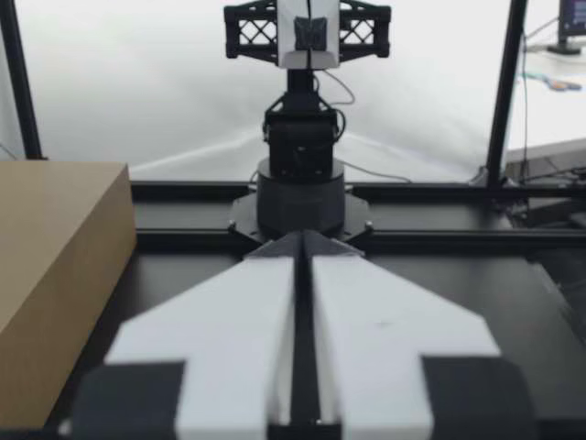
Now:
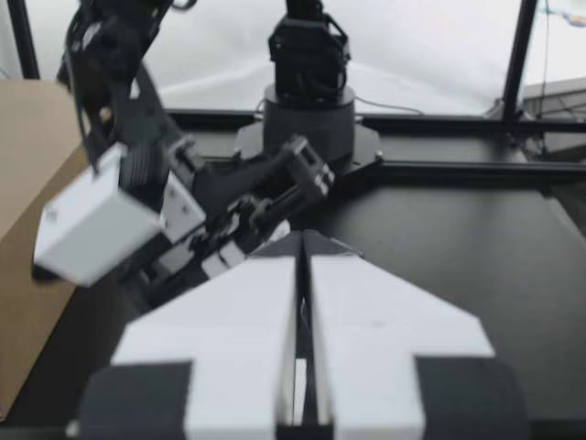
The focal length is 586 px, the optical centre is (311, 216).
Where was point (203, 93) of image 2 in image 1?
[199, 164]
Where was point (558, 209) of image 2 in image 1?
[542, 273]
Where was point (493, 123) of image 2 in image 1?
[479, 189]
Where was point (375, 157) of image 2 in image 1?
[365, 226]
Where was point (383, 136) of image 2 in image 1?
[373, 205]
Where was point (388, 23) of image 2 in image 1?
[375, 96]
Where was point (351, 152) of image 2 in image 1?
[342, 222]
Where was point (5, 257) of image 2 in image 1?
[10, 341]
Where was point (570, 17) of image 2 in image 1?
[551, 82]
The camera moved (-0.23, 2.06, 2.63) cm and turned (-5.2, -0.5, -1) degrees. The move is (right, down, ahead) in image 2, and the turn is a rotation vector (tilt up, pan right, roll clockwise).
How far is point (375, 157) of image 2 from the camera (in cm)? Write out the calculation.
Same point in image 1: (365, 226)
Lens distortion: small
Corrected for the turn = (365, 226) rotated by (5.2, 0.5, 1) degrees = (371, 174)
Shift in y = 174 - 157 = 17 px
Pixels from centre = 174 - 216 = -42 px
Depth = (focal length * move down - pixels from centre * move ahead) / shift = (586 * 2.06 - (-42) * 2.63) / 17 = (1207.16 - (-110.46)) / 17 = 1317.62 / 17 = 77.5 cm
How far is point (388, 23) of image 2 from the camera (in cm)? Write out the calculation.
Same point in image 1: (375, 96)
Lens distortion: small
Corrected for the turn = (375, 96) rotated by (5.2, 0.5, 1) degrees = (384, 40)
Shift in y = 40 - 23 = 17 px
Pixels from centre = 40 - 216 = -176 px
Depth = (focal length * move down - pixels from centre * move ahead) / shift = (586 * 2.06 - (-176) * 2.63) / 17 = (1207.16 - (-462.88)) / 17 = 1670.04 / 17 = 98.2 cm
